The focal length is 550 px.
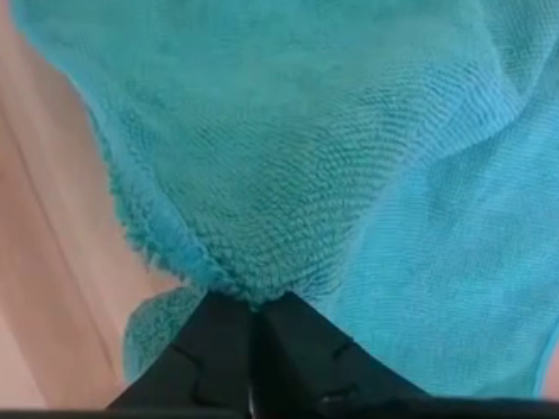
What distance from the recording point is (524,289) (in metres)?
0.261

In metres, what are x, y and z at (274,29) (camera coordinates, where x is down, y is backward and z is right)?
(-0.067, -0.207, -0.002)

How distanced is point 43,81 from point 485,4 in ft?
0.566

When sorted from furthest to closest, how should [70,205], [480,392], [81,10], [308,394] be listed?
[480,392]
[70,205]
[81,10]
[308,394]

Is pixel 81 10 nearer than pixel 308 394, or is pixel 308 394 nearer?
pixel 308 394

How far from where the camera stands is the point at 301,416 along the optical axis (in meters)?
0.066

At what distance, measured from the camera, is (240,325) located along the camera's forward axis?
0.272 ft

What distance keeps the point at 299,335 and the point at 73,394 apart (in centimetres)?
19.8

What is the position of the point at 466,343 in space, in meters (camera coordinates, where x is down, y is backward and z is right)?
(0.059, -0.258, 0.080)

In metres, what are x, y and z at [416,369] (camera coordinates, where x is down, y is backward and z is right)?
(0.069, -0.253, 0.058)

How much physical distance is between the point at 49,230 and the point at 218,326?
0.163m

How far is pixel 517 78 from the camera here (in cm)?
22.8

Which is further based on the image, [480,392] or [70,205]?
[480,392]

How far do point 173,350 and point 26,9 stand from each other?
169mm

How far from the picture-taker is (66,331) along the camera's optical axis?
23.1 cm

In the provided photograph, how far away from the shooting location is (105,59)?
18.9 centimetres

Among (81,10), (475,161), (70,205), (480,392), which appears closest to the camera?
(81,10)

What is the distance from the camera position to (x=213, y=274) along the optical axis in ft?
0.332

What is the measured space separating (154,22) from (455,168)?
13.2 cm

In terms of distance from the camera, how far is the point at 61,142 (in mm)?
210

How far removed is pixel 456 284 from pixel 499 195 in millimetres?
41

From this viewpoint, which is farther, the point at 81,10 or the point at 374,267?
the point at 374,267

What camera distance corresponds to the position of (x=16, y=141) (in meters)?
0.206
